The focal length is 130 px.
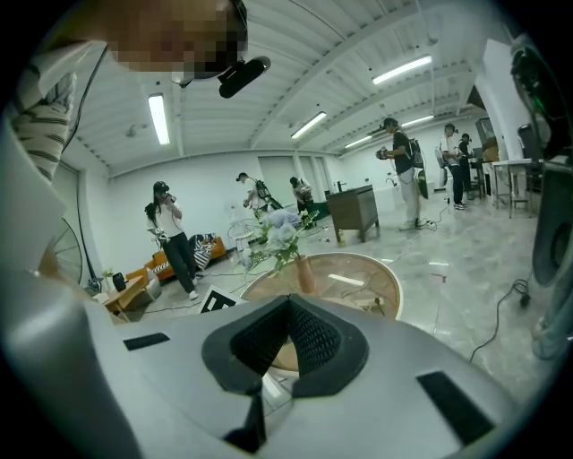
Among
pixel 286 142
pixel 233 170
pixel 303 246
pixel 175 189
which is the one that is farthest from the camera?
pixel 286 142

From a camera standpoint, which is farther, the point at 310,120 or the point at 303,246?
the point at 310,120

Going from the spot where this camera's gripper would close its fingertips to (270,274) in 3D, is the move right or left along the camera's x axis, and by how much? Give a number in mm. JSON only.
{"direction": "left", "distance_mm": 79}

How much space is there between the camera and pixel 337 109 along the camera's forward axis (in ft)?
8.651

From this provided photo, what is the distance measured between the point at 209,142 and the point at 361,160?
5.522 meters

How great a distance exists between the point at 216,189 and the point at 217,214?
0.625 meters

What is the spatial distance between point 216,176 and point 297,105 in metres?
2.506

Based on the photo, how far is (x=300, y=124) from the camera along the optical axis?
120.17 inches

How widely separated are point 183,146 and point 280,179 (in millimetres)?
2905

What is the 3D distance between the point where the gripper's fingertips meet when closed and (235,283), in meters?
1.725

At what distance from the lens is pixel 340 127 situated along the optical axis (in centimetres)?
358.8

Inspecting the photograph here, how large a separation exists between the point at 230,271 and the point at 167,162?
297.6 centimetres

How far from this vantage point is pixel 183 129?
186.7 cm

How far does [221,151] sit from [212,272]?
2829 millimetres

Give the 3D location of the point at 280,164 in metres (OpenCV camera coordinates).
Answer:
(-0.227, -2.160, 4.315)

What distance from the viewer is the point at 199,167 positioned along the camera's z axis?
281.2 centimetres

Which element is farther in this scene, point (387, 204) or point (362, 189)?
point (387, 204)

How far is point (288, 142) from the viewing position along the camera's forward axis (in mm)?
4006

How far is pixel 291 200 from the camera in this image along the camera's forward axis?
14.762ft

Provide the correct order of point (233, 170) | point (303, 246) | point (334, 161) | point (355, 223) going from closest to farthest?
point (355, 223) < point (303, 246) < point (233, 170) < point (334, 161)

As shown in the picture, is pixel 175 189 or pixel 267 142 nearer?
pixel 175 189

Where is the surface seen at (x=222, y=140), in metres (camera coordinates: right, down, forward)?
(-1.593, -2.165, 2.795)

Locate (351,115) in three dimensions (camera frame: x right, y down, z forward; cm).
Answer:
(163.6, -289.7, 267.1)

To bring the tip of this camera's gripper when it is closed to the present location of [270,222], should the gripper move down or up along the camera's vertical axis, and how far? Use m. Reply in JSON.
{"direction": "up", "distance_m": 0.069}

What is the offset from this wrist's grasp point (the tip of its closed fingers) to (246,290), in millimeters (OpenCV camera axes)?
(-173, 223, 448)

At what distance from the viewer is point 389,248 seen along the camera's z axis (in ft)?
4.262

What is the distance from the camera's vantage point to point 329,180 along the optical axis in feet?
16.770
